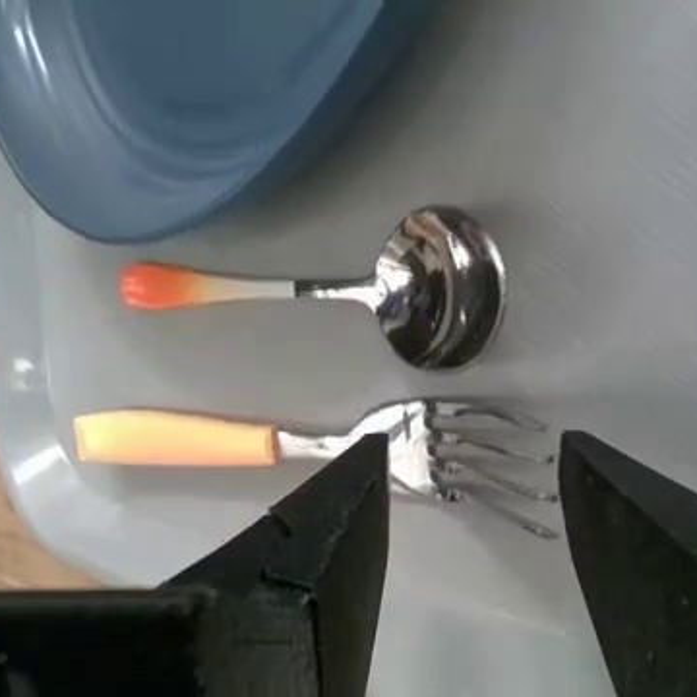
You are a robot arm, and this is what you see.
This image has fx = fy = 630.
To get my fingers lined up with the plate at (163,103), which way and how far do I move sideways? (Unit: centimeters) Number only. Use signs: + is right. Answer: -9.3
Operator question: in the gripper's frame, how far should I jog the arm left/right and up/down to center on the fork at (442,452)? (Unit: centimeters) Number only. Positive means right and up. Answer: (-0.6, -2.0)
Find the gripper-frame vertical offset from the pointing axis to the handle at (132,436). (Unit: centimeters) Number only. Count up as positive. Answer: -5.3
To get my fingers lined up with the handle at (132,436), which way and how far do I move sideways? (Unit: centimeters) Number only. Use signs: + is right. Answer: -11.5
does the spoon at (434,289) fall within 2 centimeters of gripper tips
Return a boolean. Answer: false
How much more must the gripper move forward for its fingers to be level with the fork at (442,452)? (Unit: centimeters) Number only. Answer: 3.6
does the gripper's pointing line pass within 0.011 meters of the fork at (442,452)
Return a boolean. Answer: false
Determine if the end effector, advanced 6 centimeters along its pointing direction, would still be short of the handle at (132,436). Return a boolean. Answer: true
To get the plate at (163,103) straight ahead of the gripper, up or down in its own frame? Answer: up
